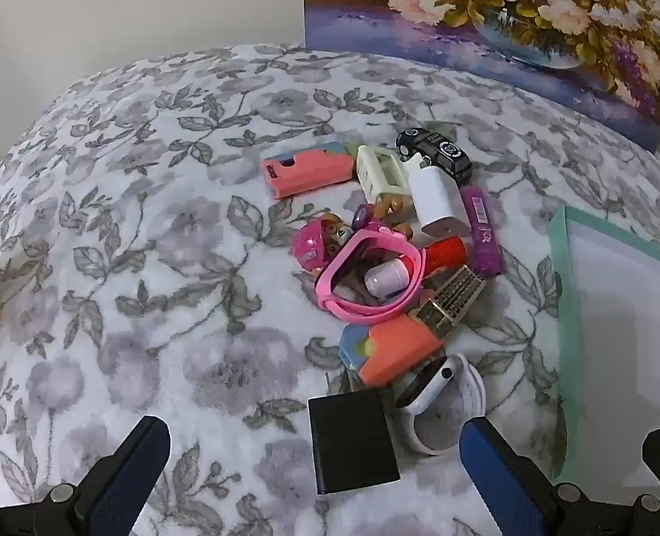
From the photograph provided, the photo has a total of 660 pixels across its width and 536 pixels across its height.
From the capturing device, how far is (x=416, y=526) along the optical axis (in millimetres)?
149

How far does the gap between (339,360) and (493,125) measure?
311mm

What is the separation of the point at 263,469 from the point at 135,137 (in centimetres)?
37.2

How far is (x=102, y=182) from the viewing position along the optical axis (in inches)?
11.68

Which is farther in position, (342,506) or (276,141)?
(276,141)

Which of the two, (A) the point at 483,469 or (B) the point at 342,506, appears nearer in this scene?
(A) the point at 483,469

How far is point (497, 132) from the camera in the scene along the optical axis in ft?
1.069

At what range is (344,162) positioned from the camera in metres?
0.268

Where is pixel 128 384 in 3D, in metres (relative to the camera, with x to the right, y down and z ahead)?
(-0.135, 0.074, 0.192)

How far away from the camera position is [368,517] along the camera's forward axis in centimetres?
15.4

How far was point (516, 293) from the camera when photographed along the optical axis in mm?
227

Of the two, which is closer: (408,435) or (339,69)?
(408,435)

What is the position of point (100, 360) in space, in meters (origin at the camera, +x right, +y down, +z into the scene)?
(-0.165, 0.061, 0.200)

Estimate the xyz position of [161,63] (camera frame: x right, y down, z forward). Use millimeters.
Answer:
(-272, -359, 456)

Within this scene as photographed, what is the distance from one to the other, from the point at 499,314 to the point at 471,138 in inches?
7.42

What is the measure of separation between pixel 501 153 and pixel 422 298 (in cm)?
20.8

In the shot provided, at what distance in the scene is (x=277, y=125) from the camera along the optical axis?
327 mm

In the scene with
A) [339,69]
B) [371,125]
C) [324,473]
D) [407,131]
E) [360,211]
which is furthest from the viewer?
[339,69]

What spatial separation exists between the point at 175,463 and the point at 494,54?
0.568 metres

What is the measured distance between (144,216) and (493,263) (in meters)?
0.283

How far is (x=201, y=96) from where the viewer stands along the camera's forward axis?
0.373 meters

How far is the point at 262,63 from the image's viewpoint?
41.1 centimetres

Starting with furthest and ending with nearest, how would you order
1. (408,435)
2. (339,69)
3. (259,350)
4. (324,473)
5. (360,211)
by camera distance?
(339,69) → (360,211) → (259,350) → (408,435) → (324,473)
